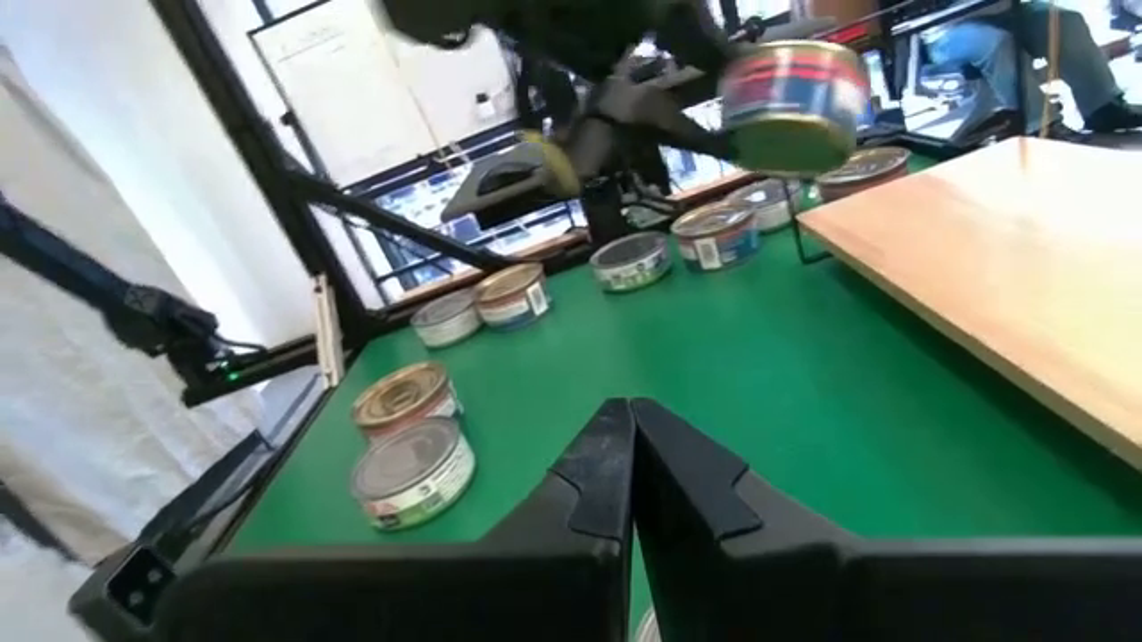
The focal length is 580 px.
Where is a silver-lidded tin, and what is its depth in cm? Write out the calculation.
Pixel: (632, 259)
Endpoints: (594, 274), (667, 252)
Size in the image = √((667 − 594)² + (274 − 252)²) = 76 px
Actual size ≈ 8.0 cm
Distance from the camera = focal length × actual size / size in the image = 580 × 8.0 / 76 = 61.1 cm
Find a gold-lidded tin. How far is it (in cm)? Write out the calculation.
Pixel: (411, 395)
Endpoints: (351, 414), (453, 385)
Size in the image = √((453 − 351)² + (414 − 385)²) = 106 px
Actual size ≈ 8.6 cm
Distance from the camera = focal length × actual size / size in the image = 580 × 8.6 / 106 = 47.1 cm
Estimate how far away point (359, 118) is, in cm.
291.1
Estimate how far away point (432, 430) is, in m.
0.423
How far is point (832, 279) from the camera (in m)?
0.477
